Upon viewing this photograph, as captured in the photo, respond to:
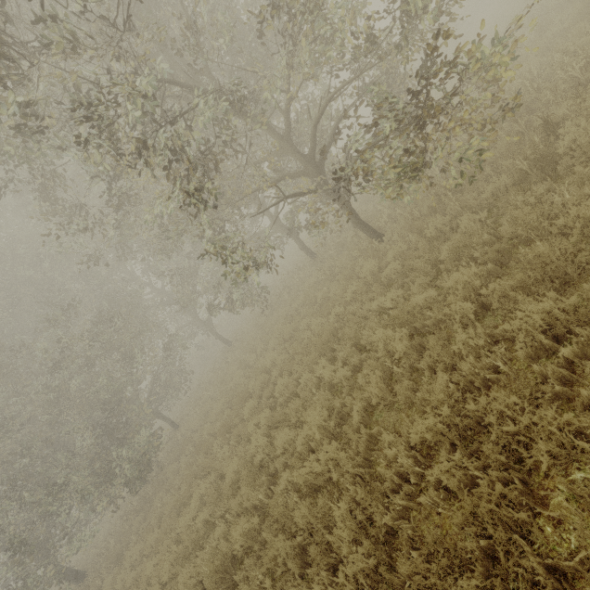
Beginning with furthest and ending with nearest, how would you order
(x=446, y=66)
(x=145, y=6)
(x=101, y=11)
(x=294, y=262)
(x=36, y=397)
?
1. (x=294, y=262)
2. (x=36, y=397)
3. (x=145, y=6)
4. (x=101, y=11)
5. (x=446, y=66)

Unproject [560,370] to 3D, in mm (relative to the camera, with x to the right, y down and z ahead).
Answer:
(2843, 808, 3178)

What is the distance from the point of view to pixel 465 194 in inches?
269

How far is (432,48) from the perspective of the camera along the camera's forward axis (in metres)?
4.77

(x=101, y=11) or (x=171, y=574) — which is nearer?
(x=171, y=574)

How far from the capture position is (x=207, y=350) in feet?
93.0

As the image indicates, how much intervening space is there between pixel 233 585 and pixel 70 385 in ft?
35.7

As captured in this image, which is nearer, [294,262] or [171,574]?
[171,574]

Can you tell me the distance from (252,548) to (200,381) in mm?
17675

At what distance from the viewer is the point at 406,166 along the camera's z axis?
5.68 meters

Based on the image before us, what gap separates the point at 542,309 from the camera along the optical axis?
11.3 feet

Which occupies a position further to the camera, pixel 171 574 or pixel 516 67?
pixel 171 574

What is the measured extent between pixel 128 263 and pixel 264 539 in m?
17.2

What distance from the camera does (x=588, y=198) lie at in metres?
4.18

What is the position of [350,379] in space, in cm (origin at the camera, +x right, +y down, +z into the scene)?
(122, 187, 655)

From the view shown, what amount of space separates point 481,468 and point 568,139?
18.0 ft

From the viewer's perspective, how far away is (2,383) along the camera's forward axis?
37.1ft

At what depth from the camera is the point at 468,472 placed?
10.7ft

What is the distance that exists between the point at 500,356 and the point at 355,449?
8.76ft

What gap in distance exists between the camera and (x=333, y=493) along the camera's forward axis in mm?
5099

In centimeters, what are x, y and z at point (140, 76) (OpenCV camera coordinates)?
(-291, -413, 560)

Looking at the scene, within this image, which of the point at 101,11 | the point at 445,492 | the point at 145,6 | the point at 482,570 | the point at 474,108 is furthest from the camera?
the point at 145,6

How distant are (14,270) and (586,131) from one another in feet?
68.4
